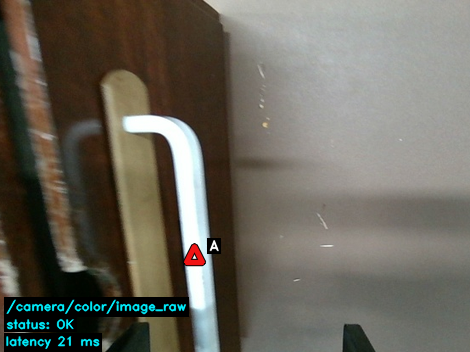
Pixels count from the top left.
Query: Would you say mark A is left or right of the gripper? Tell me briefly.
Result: It's left for mark A.
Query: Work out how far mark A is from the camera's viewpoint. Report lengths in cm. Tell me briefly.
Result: The camera is 16.1 cm from mark A.
